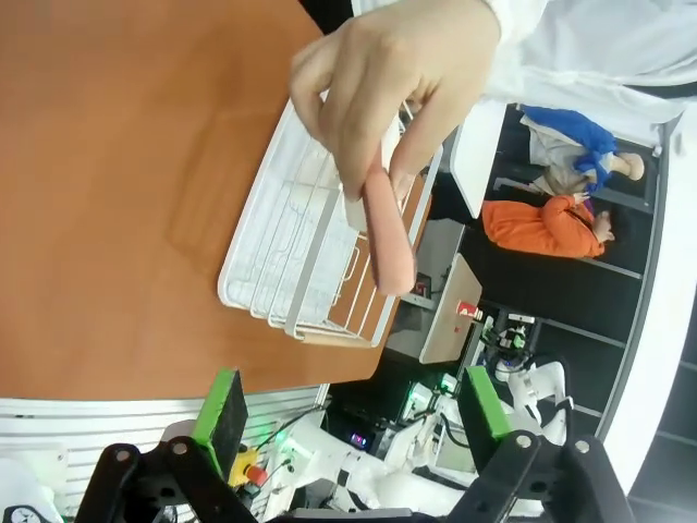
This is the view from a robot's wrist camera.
please estimate depth for the surface at 590,362
Tell me briefly. In this image, the depth of the surface at 590,362 is roughly 156.5 inches.
Please report the distance between the lens and the surface at 575,323. Tell me briefly. From the viewpoint of this photo, the surface at 575,323 is 163.1 inches away.
How far is the surface at 575,323 to the surface at 590,362? Tell me briefly. As the crow flies, the surface at 575,323 to the surface at 590,362 is 20.3 inches.
